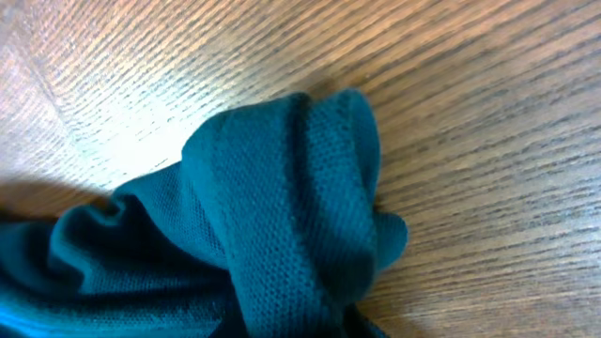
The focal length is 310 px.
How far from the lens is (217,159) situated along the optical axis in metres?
0.06

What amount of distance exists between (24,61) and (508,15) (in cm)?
16.2

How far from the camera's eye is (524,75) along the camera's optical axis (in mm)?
68

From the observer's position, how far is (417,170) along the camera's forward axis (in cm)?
8.0

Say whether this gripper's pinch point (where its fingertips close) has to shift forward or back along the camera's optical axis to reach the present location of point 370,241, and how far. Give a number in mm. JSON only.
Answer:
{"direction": "back", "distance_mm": 33}

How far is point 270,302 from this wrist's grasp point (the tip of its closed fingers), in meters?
0.04

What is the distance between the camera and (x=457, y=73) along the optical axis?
0.07m

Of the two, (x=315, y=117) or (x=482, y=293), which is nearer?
(x=315, y=117)

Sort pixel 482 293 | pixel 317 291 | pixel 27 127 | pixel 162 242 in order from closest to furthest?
pixel 317 291, pixel 482 293, pixel 162 242, pixel 27 127

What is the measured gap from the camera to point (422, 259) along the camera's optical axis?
86 mm

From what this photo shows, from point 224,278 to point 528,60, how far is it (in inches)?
3.97

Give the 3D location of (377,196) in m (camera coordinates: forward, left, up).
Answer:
(0.086, -0.022, -0.008)

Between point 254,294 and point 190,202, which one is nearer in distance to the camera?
point 254,294

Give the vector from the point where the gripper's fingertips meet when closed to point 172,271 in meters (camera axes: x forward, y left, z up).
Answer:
(0.006, 0.042, 0.000)

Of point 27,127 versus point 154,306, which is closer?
point 154,306

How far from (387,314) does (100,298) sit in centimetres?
9.5

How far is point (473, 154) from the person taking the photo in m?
0.07

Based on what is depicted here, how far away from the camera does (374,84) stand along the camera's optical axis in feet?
0.26

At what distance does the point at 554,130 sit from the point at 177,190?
0.10 metres

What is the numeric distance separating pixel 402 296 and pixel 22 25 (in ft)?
0.54

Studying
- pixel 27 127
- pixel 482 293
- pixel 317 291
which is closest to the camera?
pixel 317 291

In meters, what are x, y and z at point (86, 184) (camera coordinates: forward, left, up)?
(0.126, 0.088, -0.007)

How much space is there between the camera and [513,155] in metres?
0.07

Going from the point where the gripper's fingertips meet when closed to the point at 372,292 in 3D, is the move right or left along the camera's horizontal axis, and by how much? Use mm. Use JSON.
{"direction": "right", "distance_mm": 23}

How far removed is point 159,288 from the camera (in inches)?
3.91

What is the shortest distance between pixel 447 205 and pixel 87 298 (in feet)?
0.39

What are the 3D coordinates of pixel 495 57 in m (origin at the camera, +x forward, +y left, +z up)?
(0.068, -0.045, 0.025)
